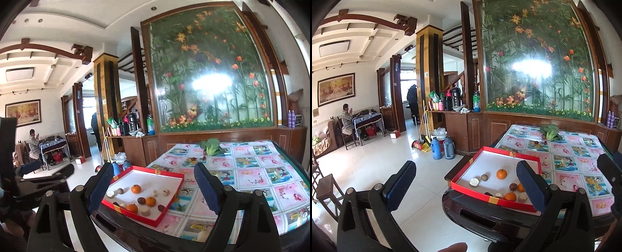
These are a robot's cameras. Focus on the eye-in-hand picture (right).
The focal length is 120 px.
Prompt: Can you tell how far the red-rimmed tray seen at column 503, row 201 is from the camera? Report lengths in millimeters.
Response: Roughly 244 mm from the viewpoint.

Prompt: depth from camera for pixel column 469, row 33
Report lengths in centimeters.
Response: Close to 152.5 cm.

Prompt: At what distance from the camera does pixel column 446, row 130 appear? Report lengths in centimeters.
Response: Roughly 195.2 cm.

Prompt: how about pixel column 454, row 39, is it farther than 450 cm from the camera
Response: nope

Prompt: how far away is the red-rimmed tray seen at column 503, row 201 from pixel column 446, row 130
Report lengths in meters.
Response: Roughly 1.759 m in a straight line.

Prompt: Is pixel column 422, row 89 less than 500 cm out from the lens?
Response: yep

